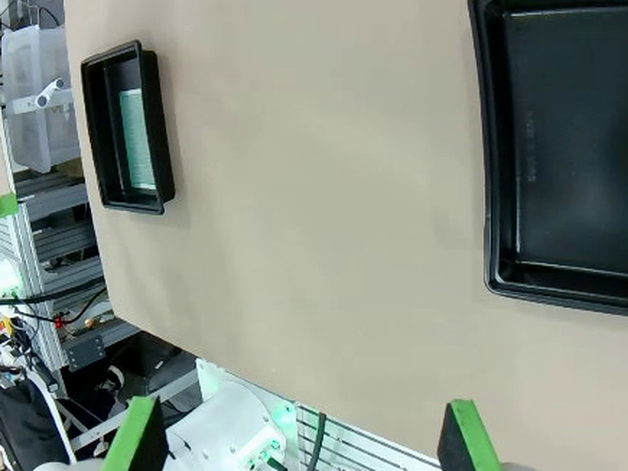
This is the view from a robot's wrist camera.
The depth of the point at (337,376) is 48.1 cm.
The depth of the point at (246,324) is 55.0 cm.
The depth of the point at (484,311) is 36.2 cm.
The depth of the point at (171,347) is 246.1 cm.
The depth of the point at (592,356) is 31.3 cm.
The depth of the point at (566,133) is 29.0 cm.
